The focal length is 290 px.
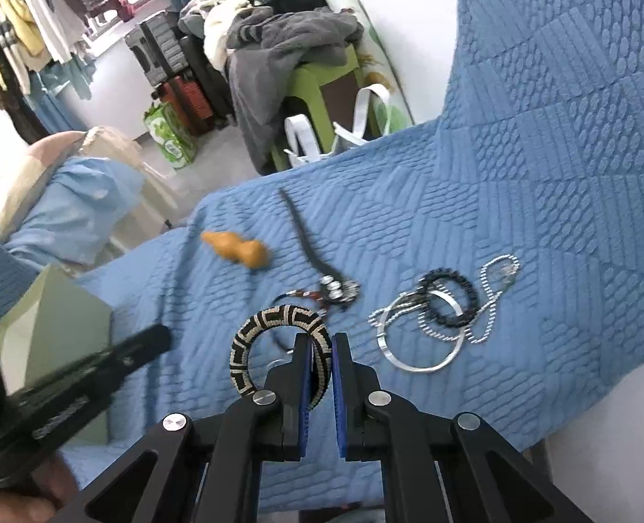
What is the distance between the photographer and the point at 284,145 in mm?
811

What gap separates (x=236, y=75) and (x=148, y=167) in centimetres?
41.5

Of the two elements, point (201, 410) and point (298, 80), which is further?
point (298, 80)

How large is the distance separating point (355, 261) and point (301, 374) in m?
0.168

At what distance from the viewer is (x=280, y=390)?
0.275 ft

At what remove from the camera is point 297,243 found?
279mm

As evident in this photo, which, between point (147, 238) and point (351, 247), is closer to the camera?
point (351, 247)

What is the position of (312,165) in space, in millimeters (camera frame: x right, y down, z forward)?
(-12, -118, 341)

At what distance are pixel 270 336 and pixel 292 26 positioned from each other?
2.032 ft

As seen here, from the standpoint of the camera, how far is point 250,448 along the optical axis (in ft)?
0.191

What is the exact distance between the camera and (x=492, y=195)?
0.783ft

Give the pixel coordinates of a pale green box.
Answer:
[61, 330]

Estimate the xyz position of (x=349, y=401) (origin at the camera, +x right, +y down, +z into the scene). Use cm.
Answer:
(0.8, 4.1, 7.8)

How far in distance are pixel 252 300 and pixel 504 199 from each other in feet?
0.823

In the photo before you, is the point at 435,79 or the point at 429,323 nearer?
the point at 429,323

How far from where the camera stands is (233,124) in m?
1.435

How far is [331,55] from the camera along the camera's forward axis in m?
0.509

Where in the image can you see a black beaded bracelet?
(442, 311)

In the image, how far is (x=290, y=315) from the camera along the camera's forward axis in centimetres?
11.8
